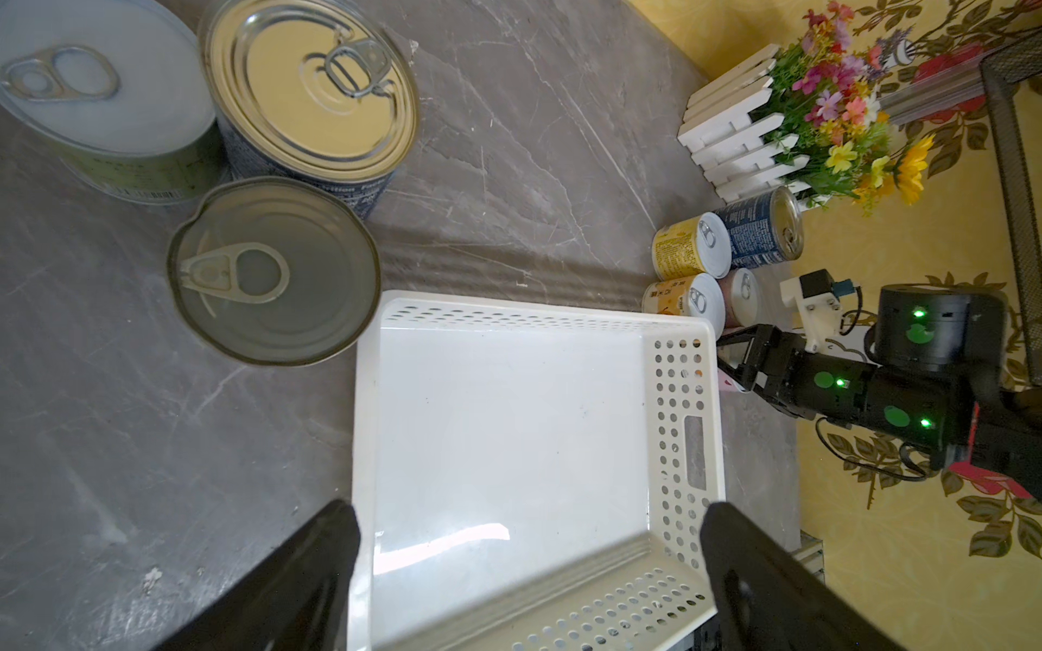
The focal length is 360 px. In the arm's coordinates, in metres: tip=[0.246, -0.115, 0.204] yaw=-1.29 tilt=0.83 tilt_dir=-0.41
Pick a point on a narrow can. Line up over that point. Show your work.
Narrow can: at (312, 87)
Where the gripper would land: (363, 424)
Error right in the picture ≈ -0.051 m
Error up in the picture ≈ 0.153 m
Picture right, in the arm's axes = (cos(yaw), sin(yaw)) = (cos(-1.29), sin(-1.29)) = (0.277, -0.961)
Picture up, in the arm's axes = (-sin(yaw), cos(yaw)) = (0.961, 0.277)
Move = error right * picture right + error up * picture up = -0.051 * (0.277, -0.961) + 0.153 * (0.961, 0.277) = (0.133, 0.091) m
Target = tip + move = (0.246, -0.115) + (0.133, 0.091) = (0.379, -0.024) m
Distance to move = sqrt(0.133^2 + 0.091^2) = 0.161 m
Lined up before moving (within 0.02 m)? 0.161 >= 0.02, so no
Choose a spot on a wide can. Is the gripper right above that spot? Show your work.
Wide can: at (103, 82)
Where the gripper would land: (363, 424)
Error right in the picture ≈ -0.126 m
Error up in the picture ≈ 0.153 m
Picture right, in the arm's axes = (cos(yaw), sin(yaw)) = (cos(-1.29), sin(-1.29)) = (0.277, -0.961)
Picture up, in the arm's axes = (-sin(yaw), cos(yaw)) = (0.961, 0.277)
Move = error right * picture right + error up * picture up = -0.126 * (0.277, -0.961) + 0.153 * (0.961, 0.277) = (0.112, 0.163) m
Target = tip + move = (0.246, -0.115) + (0.112, 0.163) = (0.358, 0.048) m
Distance to move = sqrt(0.112^2 + 0.163^2) = 0.198 m
Lined up (within 0.02 m)? 0.198 >= 0.02, so no
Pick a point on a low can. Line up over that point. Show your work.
Low can: at (689, 245)
Where the gripper would land: (363, 424)
Error right in the picture ≈ 0.333 m
Error up in the picture ≈ 0.168 m
Picture right, in the arm's axes = (cos(yaw), sin(yaw)) = (cos(-1.29), sin(-1.29)) = (0.277, -0.961)
Picture up, in the arm's axes = (-sin(yaw), cos(yaw)) = (0.961, 0.277)
Move = error right * picture right + error up * picture up = 0.333 * (0.277, -0.961) + 0.168 * (0.961, 0.277) = (0.254, -0.273) m
Target = tip + move = (0.246, -0.115) + (0.254, -0.273) = (0.500, -0.388) m
Distance to move = sqrt(0.254^2 + (-0.273)^2) = 0.373 m
Lined up before moving (within 0.02 m)? 0.373 >= 0.02, so no
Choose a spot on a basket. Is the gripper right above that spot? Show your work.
Basket: at (537, 480)
Where the gripper would land: (363, 424)
Error right in the picture ≈ 0.152 m
Error up in the picture ≈ -0.058 m
Picture right, in the arm's axes = (cos(yaw), sin(yaw)) = (cos(-1.29), sin(-1.29)) = (0.277, -0.961)
Picture up, in the arm's axes = (-sin(yaw), cos(yaw)) = (0.961, 0.277)
Move = error right * picture right + error up * picture up = 0.152 * (0.277, -0.961) + (-0.058) * (0.961, 0.277) = (-0.014, -0.162) m
Target = tip + move = (0.246, -0.115) + (-0.014, -0.162) = (0.232, -0.277) m
Distance to move = sqrt((-0.014)^2 + (-0.162)^2) = 0.163 m
Lined up (within 0.02 m)? 0.163 >= 0.02, so no
